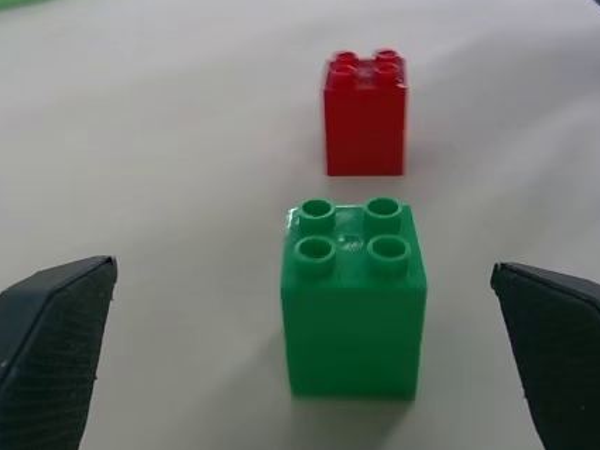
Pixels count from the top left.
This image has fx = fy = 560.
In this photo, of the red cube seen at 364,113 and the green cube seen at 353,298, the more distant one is the red cube.
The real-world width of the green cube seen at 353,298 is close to 3 centimetres.
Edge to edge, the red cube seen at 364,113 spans 3 centimetres.
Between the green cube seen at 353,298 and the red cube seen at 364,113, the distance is 11 centimetres.
